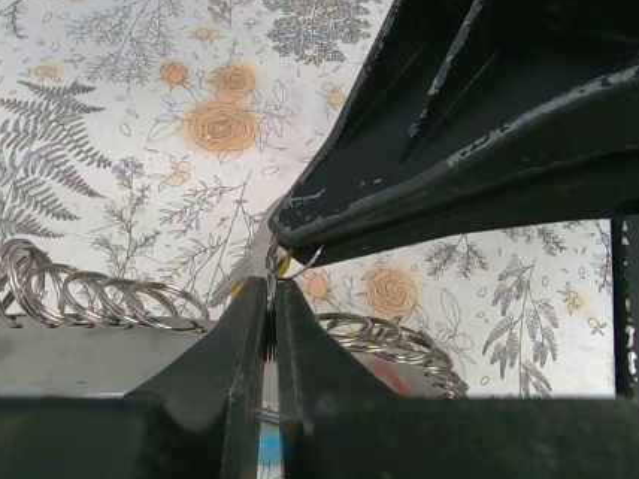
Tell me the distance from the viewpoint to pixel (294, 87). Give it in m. 0.370 m.
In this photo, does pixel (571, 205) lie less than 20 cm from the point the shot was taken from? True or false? True.
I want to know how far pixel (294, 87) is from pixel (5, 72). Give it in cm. 18.3 cm.
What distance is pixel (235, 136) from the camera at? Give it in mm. 342 mm.
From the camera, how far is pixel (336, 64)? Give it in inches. 15.2 in.
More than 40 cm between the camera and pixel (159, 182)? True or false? False.
